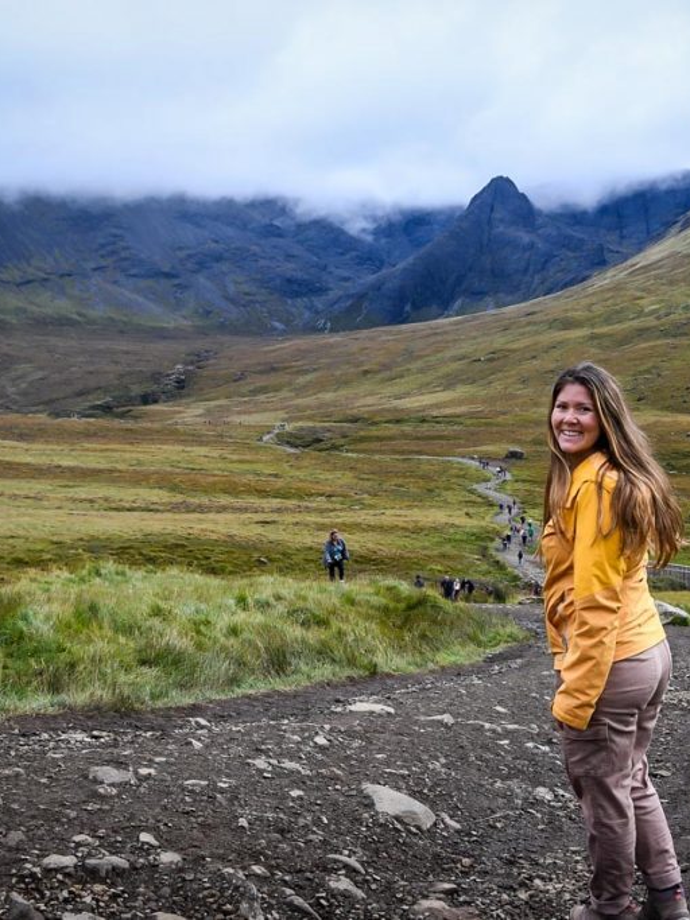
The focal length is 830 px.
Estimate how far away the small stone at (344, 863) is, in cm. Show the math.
Edges: (328, 854), (366, 872)
True size ≈ 27.1 cm
Size in the image = √((366 - 328)² + (872 - 854)²) = 42 px
Depth = focal length × true size / size in the image = 830 × 27.1 / 42 = 535.5 cm
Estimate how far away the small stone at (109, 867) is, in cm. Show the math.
Edges: (84, 869), (129, 862)
True size ≈ 25.9 cm
Size in the image = √((129 - 84)² + (869 - 862)²) = 46 px
Depth = focal length × true size / size in the image = 830 × 25.9 / 46 = 467.3 cm
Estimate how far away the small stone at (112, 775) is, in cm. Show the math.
Edges: (87, 774), (136, 778)
True size ≈ 35.8 cm
Size in the image = √((136 - 87)² + (778 - 774)²) = 49 px
Depth = focal length × true size / size in the image = 830 × 35.8 / 49 = 606.4 cm
